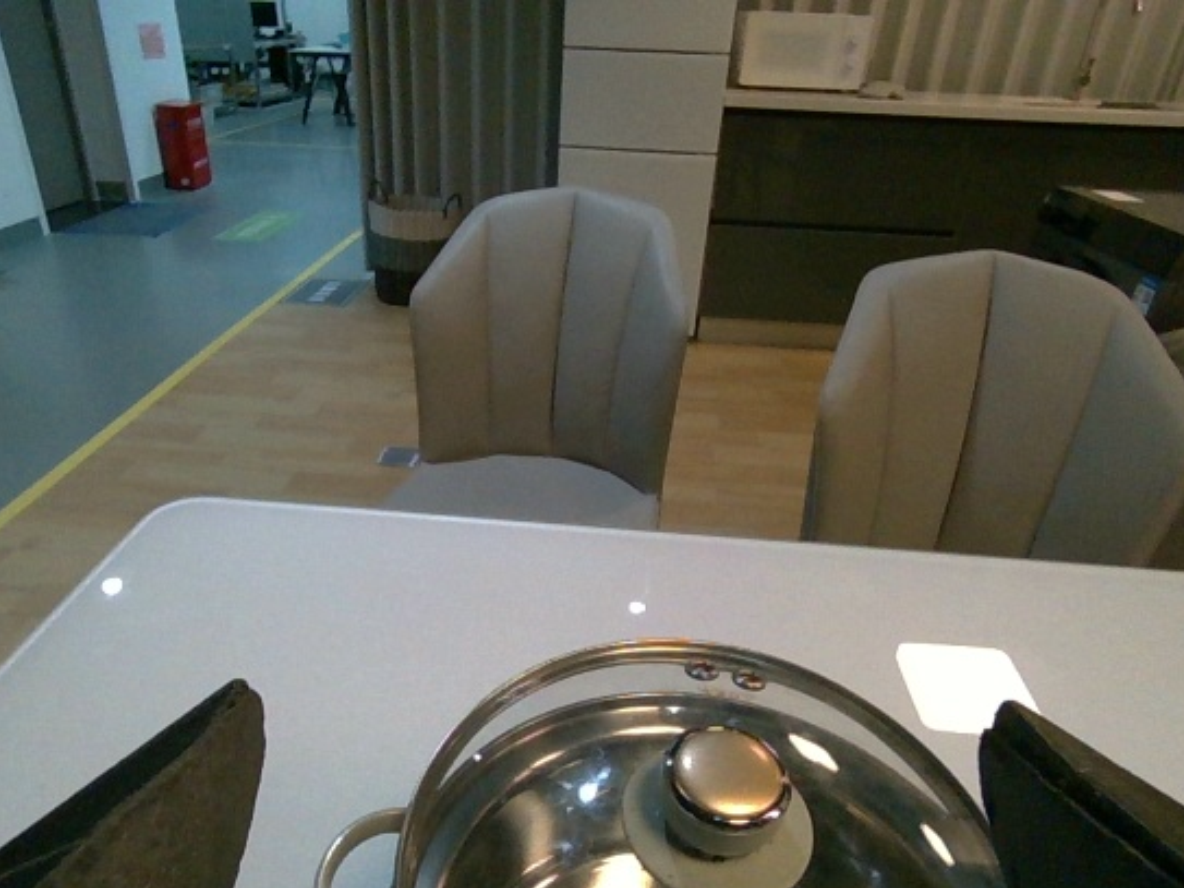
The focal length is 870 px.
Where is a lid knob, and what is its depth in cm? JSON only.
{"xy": [729, 788], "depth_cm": 30.1}
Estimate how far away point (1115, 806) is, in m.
0.08
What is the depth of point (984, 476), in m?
1.22
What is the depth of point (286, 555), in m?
0.80
